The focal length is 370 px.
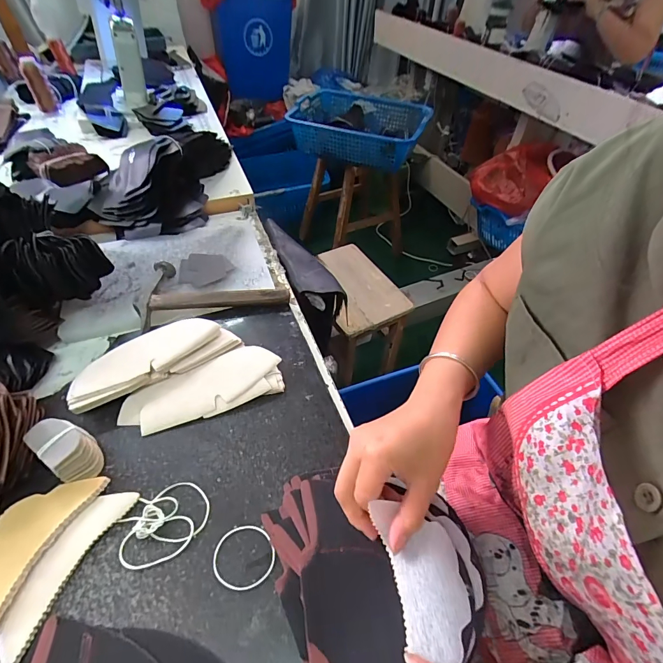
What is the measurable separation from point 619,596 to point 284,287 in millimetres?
505

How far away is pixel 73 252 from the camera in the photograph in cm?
47.2

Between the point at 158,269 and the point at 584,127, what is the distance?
1183 mm

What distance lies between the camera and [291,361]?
47.8 cm

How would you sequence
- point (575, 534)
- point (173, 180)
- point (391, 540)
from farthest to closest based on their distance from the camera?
point (173, 180) → point (391, 540) → point (575, 534)

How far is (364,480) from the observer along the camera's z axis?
0.282 metres

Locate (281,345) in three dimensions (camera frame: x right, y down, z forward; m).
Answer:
(-0.067, 0.018, 0.496)

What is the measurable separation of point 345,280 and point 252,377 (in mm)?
622

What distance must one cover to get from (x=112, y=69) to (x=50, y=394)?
1011 mm

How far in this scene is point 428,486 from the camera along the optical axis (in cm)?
28.7

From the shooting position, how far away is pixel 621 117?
1.008 metres

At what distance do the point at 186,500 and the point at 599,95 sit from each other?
1.322 metres

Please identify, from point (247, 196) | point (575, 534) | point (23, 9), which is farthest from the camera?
point (23, 9)

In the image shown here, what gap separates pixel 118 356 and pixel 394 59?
6.669 ft

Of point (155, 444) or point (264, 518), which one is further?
point (155, 444)

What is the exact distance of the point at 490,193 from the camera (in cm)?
121.0

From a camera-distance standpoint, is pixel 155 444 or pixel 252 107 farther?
pixel 252 107

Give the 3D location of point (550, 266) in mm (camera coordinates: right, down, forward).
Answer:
(154, -46, 260)

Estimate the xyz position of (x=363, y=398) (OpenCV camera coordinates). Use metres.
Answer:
(0.067, 0.143, 0.784)

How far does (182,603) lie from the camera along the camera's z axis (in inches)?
12.21

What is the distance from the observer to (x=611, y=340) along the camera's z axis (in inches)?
8.60

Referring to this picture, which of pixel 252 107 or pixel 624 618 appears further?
pixel 252 107

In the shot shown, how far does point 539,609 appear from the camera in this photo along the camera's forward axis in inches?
12.21
